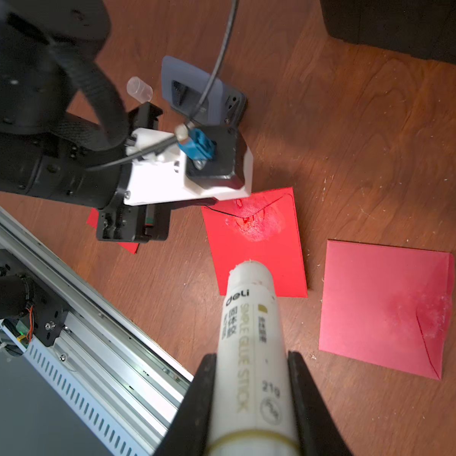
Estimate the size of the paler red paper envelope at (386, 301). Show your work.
Actual size ≈ 11.6 cm
Opposite edges: (380, 365), (392, 247)
Size in pixels = √((392 − 380)² + (365 − 247)²) = 119 px
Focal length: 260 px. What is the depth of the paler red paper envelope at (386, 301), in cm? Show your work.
Distance from the camera = focal length × actual size / size in pixels = 260 × 11.6 / 119 = 25.3 cm
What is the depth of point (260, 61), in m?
0.304
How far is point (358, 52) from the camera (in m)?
0.265
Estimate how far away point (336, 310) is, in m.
0.278
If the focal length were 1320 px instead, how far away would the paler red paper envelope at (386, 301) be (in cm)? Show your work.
Distance from the camera = focal length × actual size / size in pixels = 1320 × 11.6 / 119 = 128.7 cm
